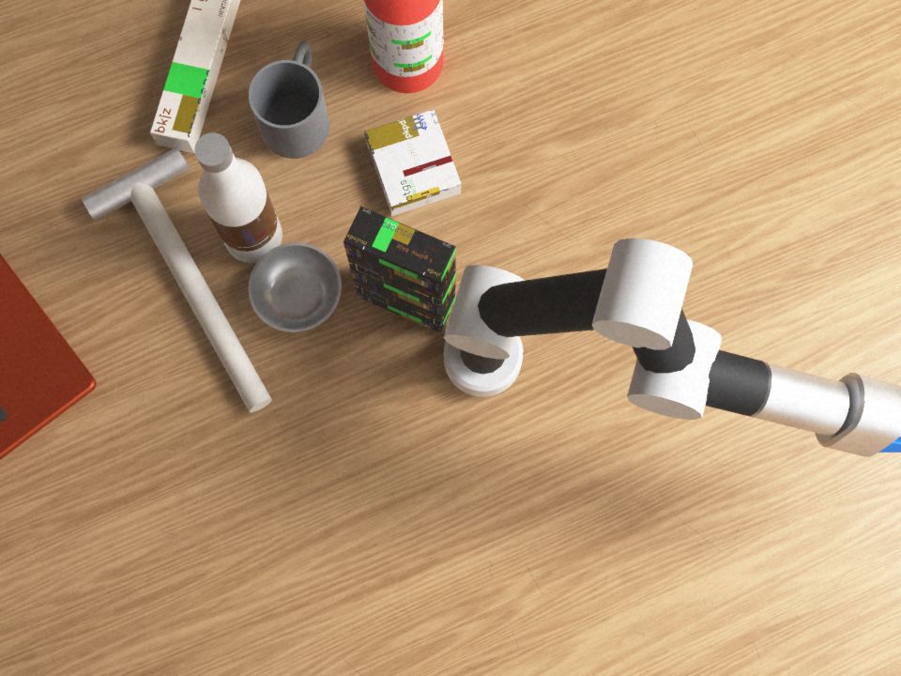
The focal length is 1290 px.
Relative to the camera, the bottle located at 236,200 sits at a depth of 1.2 m.
distance from the mug located at 290,104 to the bottle located at 236,200 is roughly 0.2 m
Seen from the camera, the box located at 413,162 lies further off than the spot at 662,276 by about 0.4 m.
The photo places the mug located at 290,104 at a depth of 1.4 m.
The spot at 542,645 lies at roughly 1.2 m from the camera.
From the lens, the spot at 29,52 is about 1.4 m away.
The photo places the hammer located at 180,264 at a depth of 1.3 m.
